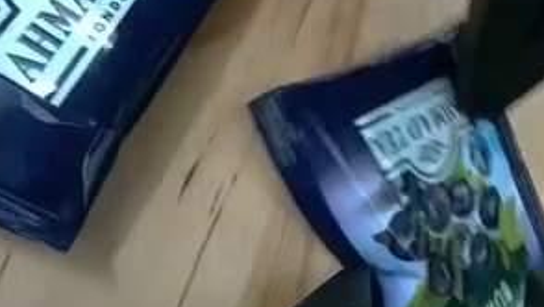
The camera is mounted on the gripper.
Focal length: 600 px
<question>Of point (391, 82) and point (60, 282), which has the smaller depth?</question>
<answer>Point (60, 282).</answer>
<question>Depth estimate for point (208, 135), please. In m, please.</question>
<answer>0.099 metres.</answer>
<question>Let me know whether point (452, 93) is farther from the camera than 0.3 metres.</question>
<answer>No.</answer>
